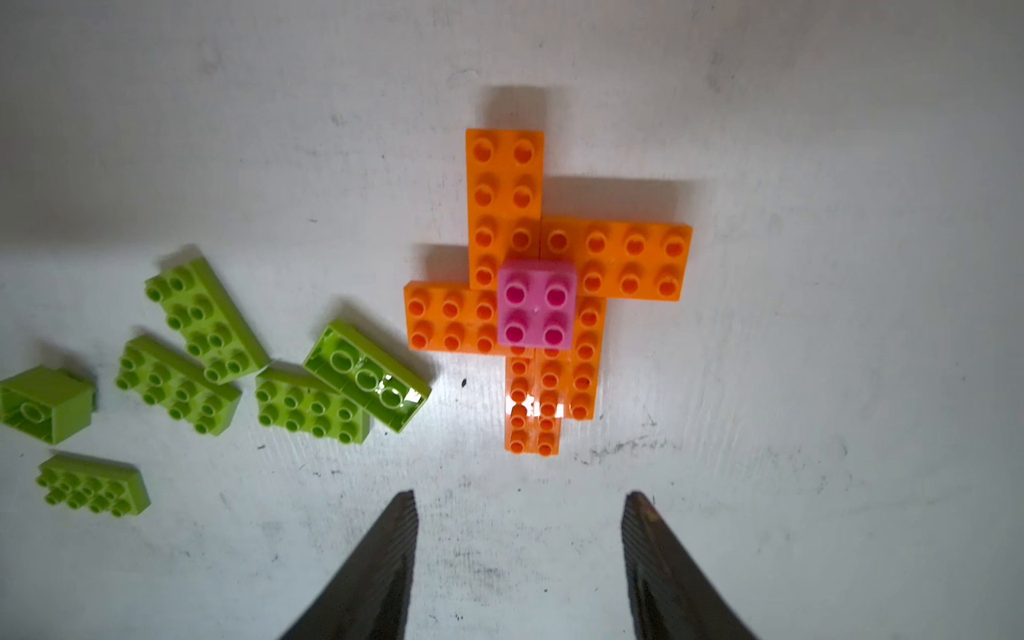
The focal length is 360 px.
What's the grasp width for the pink brick in centimeters?
Maybe 3.2 cm.

I'm wondering how far the pink brick @ [537, 313] is from the orange bricks @ [505, 194]. (Unit: centimeters)
That's roughly 4.8 cm.

